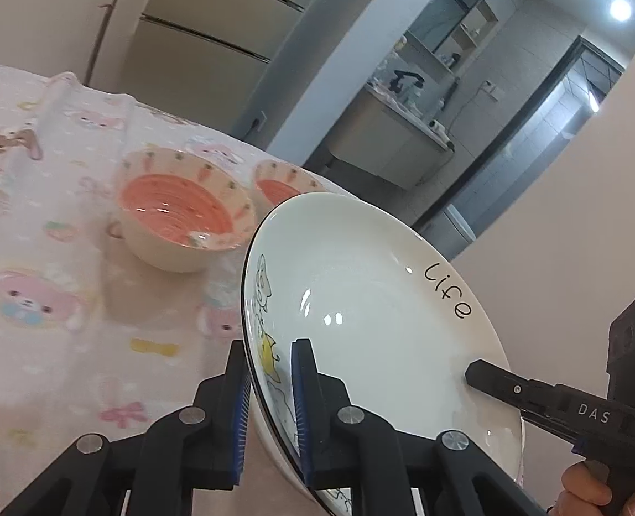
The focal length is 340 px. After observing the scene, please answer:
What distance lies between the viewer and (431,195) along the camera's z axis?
7.271 ft

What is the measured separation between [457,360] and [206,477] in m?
0.203

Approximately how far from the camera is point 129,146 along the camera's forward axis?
1.104ft

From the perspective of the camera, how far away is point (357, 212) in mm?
211

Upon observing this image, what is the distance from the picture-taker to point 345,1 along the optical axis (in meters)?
1.232

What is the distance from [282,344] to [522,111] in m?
2.336

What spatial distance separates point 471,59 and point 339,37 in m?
1.317

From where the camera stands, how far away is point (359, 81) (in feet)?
4.650

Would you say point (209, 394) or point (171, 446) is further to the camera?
point (209, 394)

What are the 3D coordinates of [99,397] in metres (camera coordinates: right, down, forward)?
(-0.131, 0.087, 0.164)

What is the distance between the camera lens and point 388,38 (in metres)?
1.275

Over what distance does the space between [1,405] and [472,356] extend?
309 millimetres

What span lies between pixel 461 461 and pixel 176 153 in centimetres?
30.5

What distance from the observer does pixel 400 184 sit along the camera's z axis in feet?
7.000

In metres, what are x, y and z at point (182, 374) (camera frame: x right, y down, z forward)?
(-0.092, 0.082, 0.214)

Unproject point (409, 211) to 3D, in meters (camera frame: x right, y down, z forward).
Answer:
(0.655, -0.326, 2.345)

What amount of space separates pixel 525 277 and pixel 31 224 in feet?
2.818

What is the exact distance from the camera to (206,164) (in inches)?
11.73

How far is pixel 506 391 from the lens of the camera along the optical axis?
180 millimetres

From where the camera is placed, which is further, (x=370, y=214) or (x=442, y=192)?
(x=442, y=192)

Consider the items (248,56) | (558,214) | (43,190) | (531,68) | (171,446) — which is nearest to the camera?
(171,446)

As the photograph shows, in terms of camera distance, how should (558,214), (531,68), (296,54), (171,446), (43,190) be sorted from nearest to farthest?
(171,446) → (43,190) → (558,214) → (296,54) → (531,68)
